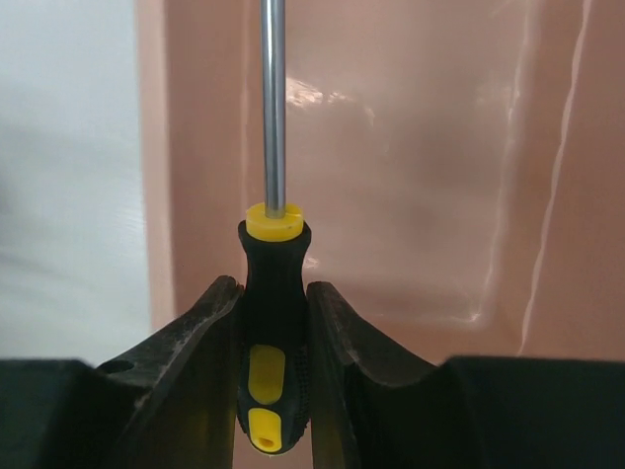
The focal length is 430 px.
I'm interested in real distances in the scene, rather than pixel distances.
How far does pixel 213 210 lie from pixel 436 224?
15.6cm

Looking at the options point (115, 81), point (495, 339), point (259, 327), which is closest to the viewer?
point (259, 327)

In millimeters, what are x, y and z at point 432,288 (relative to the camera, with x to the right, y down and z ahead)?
(85, 39, 309)

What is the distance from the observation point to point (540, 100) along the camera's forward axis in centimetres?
26.1

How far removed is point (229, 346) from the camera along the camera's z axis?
10.4cm

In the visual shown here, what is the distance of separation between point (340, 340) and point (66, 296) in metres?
0.318

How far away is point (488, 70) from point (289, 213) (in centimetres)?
20.8

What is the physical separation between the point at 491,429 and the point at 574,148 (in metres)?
0.244

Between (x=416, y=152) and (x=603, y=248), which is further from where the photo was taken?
(x=416, y=152)

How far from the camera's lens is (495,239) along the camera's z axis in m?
0.296

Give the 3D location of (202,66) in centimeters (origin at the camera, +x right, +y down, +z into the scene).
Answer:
(-5.1, -7.7, 19.3)

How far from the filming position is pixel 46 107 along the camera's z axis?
290 mm

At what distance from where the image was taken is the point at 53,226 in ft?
1.031

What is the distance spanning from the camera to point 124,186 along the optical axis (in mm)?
302

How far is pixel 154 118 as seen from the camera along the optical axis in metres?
0.155

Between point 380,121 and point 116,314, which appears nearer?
point 380,121

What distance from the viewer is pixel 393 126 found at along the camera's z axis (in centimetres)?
27.9

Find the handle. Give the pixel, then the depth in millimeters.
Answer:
(273,325), 123 millimeters
